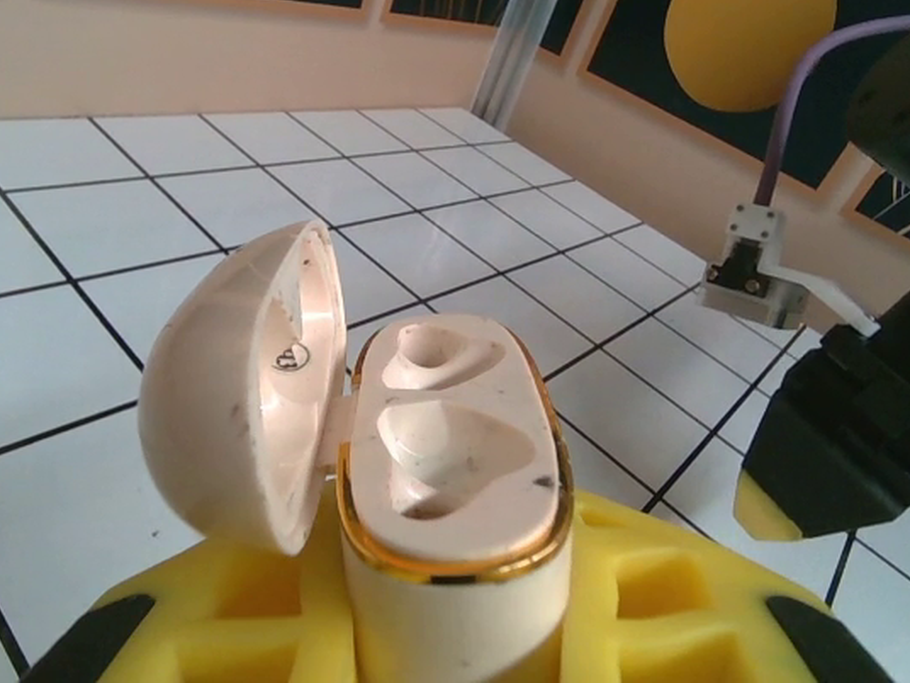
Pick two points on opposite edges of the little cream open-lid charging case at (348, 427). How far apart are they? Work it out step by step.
Physical span ~ 4.8 cm
Endpoints: (195, 291), (561, 615)
Span in pixels = sqrt((561 - 195)**2 + (615 - 291)**2) = 489 px
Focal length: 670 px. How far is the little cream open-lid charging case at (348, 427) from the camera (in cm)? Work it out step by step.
Distance from the camera = focal length * physical span / span in pixels = 670 * 4.8 / 489 = 6.6 cm
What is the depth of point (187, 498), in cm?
6.2
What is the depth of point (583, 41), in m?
0.85
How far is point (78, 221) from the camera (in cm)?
42.6
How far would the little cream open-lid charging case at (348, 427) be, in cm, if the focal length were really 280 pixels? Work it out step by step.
Distance from the camera = focal length * physical span / span in pixels = 280 * 4.8 / 489 = 2.7 cm
